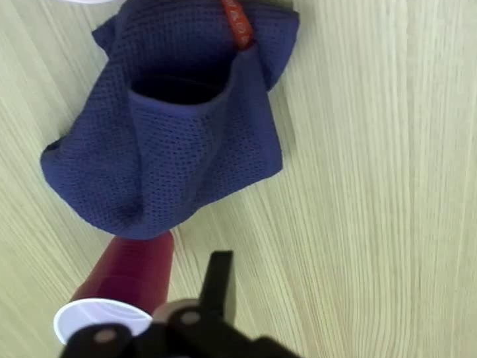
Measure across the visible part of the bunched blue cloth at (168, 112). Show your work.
Actual size: about 14.0 cm
Edge pixels: (89, 95), (277, 136)
Size in the image = sqrt((277 - 89)^2 + (136 - 95)^2) = 192 px
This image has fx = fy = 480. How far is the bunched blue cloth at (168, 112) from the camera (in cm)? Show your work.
Depth = focal length * actual size / size in the image = 480 * 14.0 / 192 = 35.0 cm
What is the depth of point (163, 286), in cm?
43.5
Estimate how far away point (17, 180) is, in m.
0.454
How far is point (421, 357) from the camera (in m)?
0.599
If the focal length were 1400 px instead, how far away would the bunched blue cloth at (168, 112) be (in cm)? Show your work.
Depth = focal length * actual size / size in the image = 1400 * 14.0 / 192 = 102.1 cm
